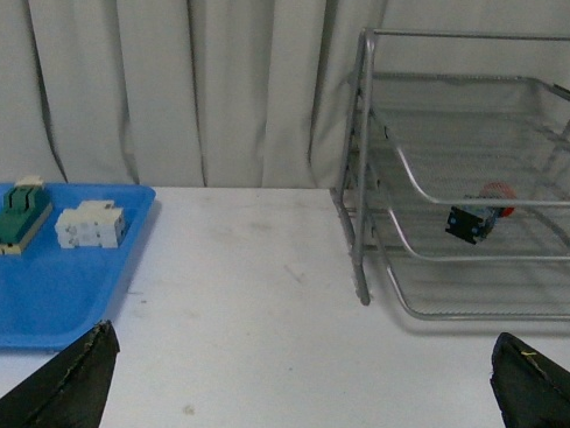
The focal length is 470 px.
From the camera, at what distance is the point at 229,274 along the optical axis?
1.801ft

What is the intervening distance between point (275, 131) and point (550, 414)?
24.67 inches

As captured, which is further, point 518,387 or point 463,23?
point 463,23

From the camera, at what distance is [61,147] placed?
0.680 metres

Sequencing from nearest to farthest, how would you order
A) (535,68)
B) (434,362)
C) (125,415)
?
(125,415)
(434,362)
(535,68)

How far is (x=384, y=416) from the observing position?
39.0cm

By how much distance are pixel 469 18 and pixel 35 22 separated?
56.5cm

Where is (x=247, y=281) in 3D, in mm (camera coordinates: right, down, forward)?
(-44, 79, 540)

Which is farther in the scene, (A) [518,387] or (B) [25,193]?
(B) [25,193]

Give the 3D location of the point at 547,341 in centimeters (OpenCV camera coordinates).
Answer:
(26.9, 13.1, 48.9)

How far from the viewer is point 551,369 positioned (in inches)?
3.43

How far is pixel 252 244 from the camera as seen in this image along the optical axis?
0.611m

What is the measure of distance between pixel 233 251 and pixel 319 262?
0.110 meters

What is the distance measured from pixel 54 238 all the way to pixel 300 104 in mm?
381

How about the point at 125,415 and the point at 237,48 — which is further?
the point at 237,48

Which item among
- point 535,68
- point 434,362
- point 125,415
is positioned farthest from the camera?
point 535,68

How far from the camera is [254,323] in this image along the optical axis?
0.478 metres

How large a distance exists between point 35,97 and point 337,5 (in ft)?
1.424

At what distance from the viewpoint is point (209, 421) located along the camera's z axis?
37.0cm

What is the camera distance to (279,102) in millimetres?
661

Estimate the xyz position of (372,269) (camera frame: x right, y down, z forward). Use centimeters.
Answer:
(10.6, 6.9, 57.7)

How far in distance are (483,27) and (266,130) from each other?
320mm

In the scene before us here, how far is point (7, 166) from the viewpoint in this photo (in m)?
0.695
